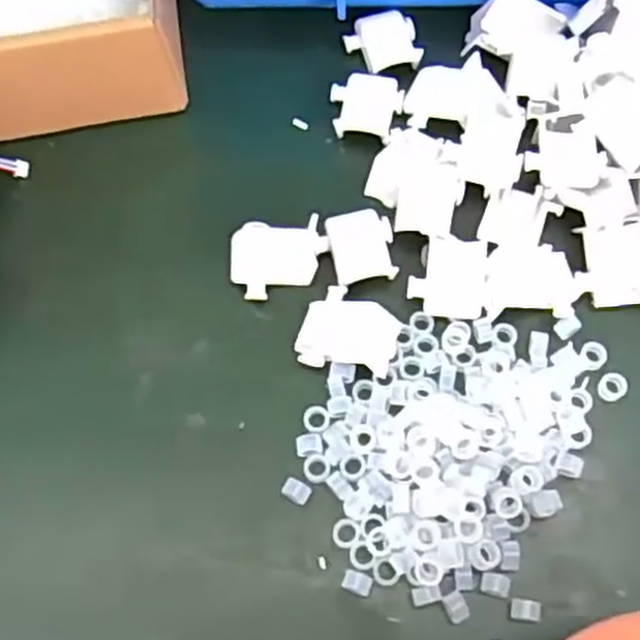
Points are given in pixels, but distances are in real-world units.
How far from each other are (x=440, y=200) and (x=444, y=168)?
0.044 ft

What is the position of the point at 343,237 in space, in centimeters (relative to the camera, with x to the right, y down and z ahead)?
(0.9, -3.1, 28.9)

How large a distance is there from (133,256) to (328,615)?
14.8cm

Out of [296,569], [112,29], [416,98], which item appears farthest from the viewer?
[416,98]

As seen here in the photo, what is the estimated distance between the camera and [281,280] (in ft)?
0.947

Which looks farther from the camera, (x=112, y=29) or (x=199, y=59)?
(x=199, y=59)

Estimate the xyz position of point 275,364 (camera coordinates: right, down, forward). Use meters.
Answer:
(-0.015, 0.015, 0.277)

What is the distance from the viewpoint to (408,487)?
0.251 metres

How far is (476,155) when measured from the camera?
0.960 ft

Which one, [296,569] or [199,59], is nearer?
[296,569]

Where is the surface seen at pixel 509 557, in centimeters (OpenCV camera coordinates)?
(5.9, 7.3, 24.5)

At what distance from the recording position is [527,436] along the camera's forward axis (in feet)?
0.839

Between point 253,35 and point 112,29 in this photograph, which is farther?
point 253,35

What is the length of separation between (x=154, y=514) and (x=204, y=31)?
0.203 m

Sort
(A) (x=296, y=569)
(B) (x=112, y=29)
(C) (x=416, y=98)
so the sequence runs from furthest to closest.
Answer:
(C) (x=416, y=98), (B) (x=112, y=29), (A) (x=296, y=569)

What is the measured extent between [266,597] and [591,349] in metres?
0.136

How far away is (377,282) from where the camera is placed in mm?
287

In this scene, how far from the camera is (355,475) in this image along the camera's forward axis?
26.0 centimetres

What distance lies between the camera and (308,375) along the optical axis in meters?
0.273

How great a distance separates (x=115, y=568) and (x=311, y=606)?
6.4 centimetres

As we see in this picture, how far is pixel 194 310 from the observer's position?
0.957ft

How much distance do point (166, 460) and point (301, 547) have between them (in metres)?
0.054

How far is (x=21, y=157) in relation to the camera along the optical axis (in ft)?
1.051
